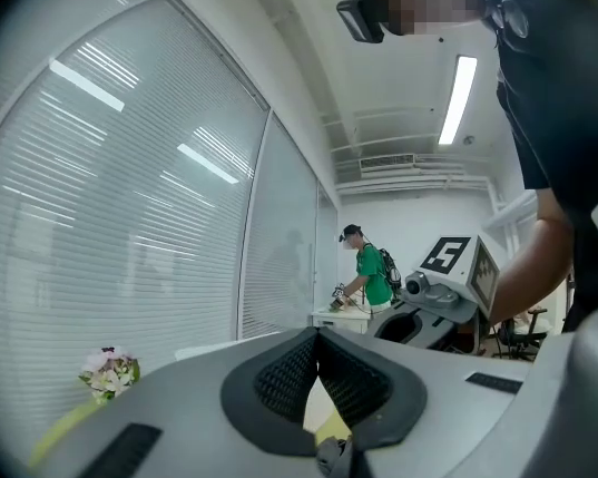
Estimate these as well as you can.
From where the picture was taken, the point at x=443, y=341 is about 10 centimetres away.
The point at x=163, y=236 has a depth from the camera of 55 centimetres.
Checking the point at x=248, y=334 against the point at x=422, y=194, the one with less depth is the point at x=248, y=334.
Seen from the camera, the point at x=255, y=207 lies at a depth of 102 centimetres.
